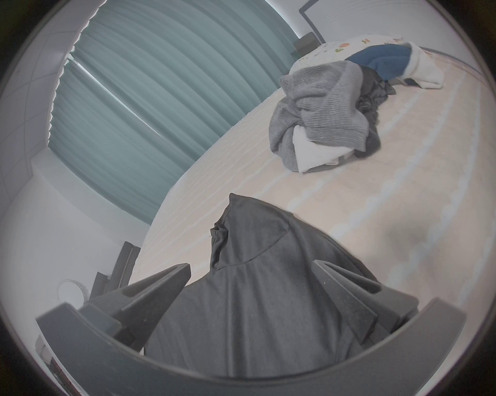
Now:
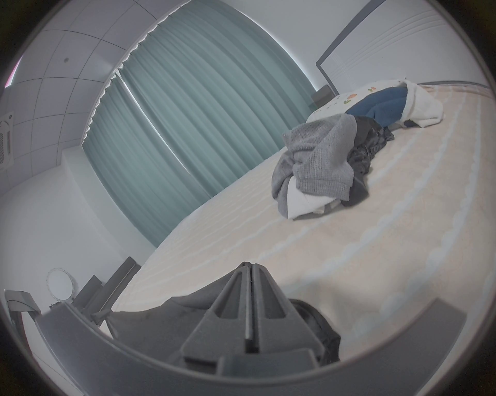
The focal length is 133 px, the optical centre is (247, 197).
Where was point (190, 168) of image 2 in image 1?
[167, 135]
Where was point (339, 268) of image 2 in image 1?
[365, 220]
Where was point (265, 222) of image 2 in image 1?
[270, 179]
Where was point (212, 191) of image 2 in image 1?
[195, 156]
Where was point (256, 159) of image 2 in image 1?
[238, 116]
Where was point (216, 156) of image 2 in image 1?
[192, 116]
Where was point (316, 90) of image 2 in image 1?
[299, 37]
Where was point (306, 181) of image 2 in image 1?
[322, 130]
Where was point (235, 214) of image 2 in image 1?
[230, 174]
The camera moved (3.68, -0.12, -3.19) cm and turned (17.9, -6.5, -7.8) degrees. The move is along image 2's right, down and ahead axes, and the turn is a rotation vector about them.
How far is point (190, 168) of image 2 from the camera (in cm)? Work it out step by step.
In image 1: (167, 135)
Lens distortion: too large to triangulate
Estimated depth: about 152.9 cm
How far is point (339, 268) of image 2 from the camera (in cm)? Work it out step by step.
In image 1: (365, 220)
Lens distortion: too large to triangulate
Estimated depth: about 12.0 cm
